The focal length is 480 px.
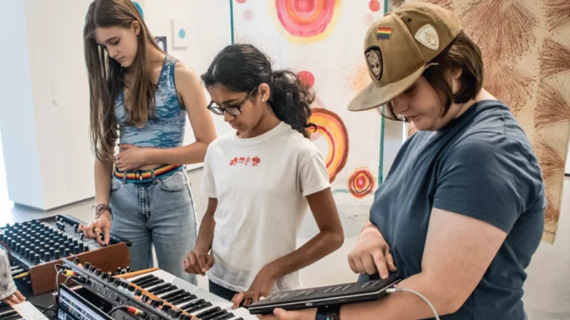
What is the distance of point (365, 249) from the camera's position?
3.40 ft

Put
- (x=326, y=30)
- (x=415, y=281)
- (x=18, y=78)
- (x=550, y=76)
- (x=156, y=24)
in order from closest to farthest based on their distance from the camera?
(x=415, y=281), (x=550, y=76), (x=326, y=30), (x=18, y=78), (x=156, y=24)

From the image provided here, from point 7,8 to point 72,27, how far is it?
0.55 m

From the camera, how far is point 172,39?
19.2 feet

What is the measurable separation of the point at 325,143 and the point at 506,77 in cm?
110

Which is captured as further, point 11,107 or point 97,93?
point 11,107

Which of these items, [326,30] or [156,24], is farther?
[156,24]

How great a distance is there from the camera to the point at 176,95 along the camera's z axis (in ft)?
5.74

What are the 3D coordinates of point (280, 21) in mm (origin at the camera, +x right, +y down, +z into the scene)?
(-24, -816, 2793)

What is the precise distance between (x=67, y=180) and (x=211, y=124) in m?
3.44

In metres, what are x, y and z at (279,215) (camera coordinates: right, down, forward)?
(-0.02, 0.17, 1.49)

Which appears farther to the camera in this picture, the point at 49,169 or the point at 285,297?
the point at 49,169

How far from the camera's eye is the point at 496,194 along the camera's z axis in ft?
2.45

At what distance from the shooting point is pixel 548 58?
227 centimetres

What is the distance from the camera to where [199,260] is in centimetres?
157

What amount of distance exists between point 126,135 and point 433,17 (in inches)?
51.1

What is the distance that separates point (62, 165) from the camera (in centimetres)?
466

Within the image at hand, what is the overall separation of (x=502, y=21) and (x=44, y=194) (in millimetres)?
4104

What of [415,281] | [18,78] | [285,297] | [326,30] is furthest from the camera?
[18,78]

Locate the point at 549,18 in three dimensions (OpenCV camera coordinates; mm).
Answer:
(1229, -660, 2213)

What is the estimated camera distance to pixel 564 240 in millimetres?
4051

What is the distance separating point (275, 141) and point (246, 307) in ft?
1.72

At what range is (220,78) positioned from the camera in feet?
4.90
